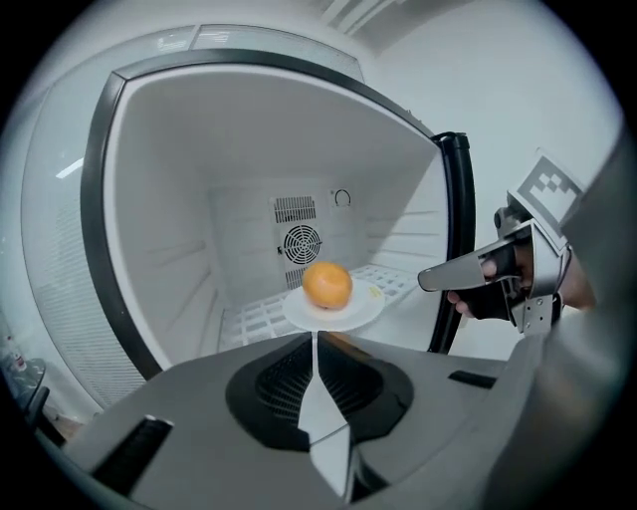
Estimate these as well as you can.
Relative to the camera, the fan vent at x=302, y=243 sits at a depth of 30.0 cm.
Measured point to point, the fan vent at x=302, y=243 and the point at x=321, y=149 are 17.4 cm apart.
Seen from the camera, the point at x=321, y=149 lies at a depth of 18.3 cm.
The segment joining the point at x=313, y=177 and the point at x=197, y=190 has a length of 21.6 cm.
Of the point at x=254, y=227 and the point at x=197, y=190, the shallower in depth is the point at x=197, y=190.
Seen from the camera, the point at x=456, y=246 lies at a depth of 21.1 cm.
